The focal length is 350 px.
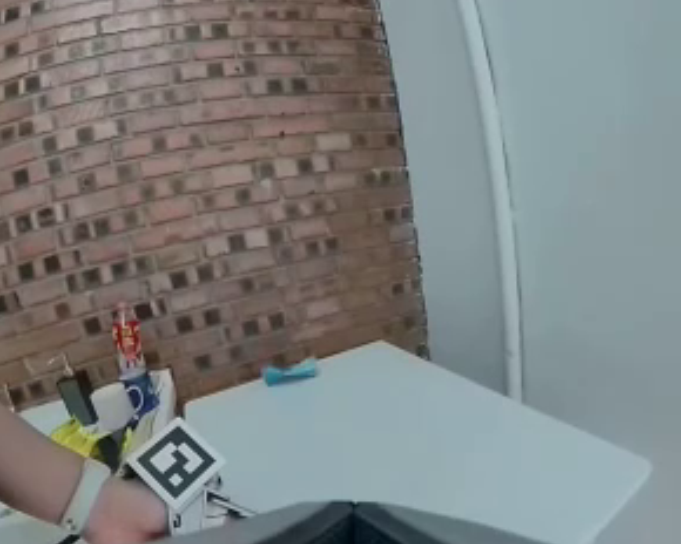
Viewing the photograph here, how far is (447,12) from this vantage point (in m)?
0.822

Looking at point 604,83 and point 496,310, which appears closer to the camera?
point 604,83

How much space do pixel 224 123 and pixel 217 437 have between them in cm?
79.8

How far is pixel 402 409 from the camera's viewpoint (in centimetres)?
66.2

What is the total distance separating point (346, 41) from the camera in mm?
1050

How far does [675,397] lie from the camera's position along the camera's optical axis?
0.465 m

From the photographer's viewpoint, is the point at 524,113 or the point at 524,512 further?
the point at 524,113

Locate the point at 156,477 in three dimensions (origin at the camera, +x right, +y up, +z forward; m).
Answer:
(-0.160, -0.170, 0.254)

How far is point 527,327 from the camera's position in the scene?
31.63 inches

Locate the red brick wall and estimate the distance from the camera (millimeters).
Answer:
(165, 144), 885 millimeters

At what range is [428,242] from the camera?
112.5cm

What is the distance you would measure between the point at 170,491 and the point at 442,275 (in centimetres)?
97.0

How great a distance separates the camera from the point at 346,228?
3.564 ft

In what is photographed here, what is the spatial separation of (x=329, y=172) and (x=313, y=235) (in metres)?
0.196

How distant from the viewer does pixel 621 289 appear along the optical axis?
56.2 cm

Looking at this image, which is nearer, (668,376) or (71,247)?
(668,376)

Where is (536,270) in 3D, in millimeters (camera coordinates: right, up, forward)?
(448, 11, 753)

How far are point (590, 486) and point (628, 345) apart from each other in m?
0.329
